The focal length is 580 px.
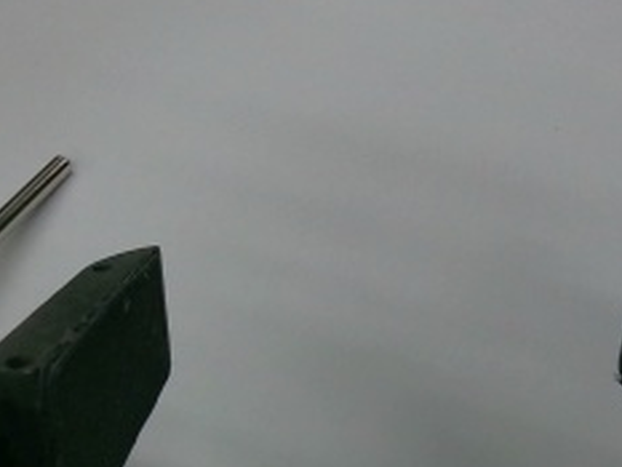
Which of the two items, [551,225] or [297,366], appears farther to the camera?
[551,225]

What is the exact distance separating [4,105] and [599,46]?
204 millimetres

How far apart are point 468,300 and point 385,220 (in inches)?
1.26

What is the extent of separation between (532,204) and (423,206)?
0.109 feet

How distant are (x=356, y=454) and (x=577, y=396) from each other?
5.6 cm

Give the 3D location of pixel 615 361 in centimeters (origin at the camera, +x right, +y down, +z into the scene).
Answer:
(7.7, 3.2, 14.2)

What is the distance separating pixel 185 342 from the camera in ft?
0.463

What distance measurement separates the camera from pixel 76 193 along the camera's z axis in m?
0.164

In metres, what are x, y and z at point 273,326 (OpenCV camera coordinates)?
(-0.009, 0.023, 0.144)

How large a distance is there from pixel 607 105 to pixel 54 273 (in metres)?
0.179

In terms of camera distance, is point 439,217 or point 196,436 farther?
point 439,217

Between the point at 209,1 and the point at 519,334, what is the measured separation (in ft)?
0.514

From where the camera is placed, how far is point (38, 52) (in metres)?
0.194

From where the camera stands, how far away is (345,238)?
159 mm

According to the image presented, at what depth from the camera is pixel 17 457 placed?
6.5 centimetres

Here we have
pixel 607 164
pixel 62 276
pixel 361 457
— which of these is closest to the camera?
pixel 361 457

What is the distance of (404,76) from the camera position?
0.641ft

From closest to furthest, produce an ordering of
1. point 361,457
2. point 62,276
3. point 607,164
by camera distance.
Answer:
point 361,457 → point 62,276 → point 607,164

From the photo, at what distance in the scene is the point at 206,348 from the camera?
0.461ft

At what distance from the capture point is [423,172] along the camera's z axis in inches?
6.82

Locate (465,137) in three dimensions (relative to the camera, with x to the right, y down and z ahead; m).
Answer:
(0.049, -0.030, 0.182)

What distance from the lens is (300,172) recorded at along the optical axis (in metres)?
0.171

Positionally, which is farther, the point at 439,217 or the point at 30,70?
the point at 30,70
